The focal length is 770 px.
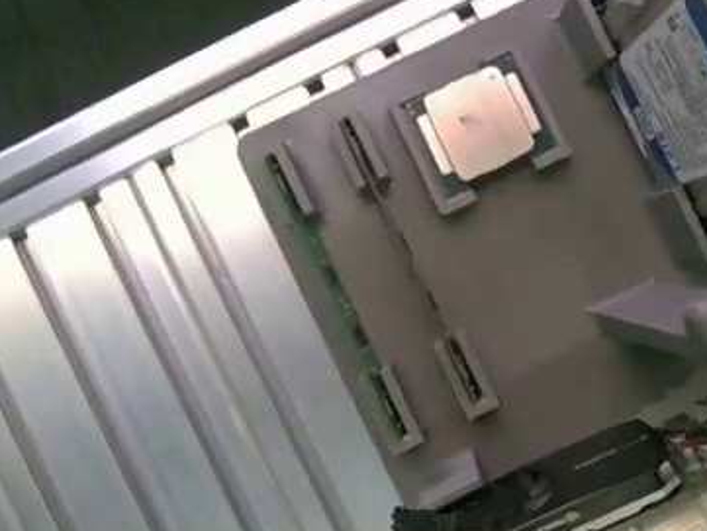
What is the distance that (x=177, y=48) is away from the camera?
124.1 cm

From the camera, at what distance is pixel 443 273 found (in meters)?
0.352

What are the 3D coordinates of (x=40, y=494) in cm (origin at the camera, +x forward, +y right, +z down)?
(37.5, -14.8, 10.8)

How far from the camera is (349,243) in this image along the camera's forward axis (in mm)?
356

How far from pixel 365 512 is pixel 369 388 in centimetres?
6.9

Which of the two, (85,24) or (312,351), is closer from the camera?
(312,351)

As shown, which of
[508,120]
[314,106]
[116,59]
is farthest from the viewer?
[116,59]

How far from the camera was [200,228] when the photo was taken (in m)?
0.373

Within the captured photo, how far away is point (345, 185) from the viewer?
14.05 inches

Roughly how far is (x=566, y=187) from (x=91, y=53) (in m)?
1.083

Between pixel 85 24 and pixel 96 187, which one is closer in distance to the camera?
pixel 96 187

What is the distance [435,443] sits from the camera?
35.1cm

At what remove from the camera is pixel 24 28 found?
49.64 inches

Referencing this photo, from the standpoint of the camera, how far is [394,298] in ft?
1.161

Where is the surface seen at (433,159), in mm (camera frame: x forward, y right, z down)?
(343, 36, -47)

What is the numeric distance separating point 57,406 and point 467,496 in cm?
19.7

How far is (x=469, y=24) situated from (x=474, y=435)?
19.5cm

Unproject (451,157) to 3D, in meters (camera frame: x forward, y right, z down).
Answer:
(0.339, 0.044, -0.048)

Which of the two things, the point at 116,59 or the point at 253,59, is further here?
the point at 116,59

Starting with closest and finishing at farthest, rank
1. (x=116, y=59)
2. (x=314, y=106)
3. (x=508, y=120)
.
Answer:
1. (x=508, y=120)
2. (x=314, y=106)
3. (x=116, y=59)

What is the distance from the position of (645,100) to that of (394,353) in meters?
0.154

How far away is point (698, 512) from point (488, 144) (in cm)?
19.8

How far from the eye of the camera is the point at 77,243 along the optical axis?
0.375 metres
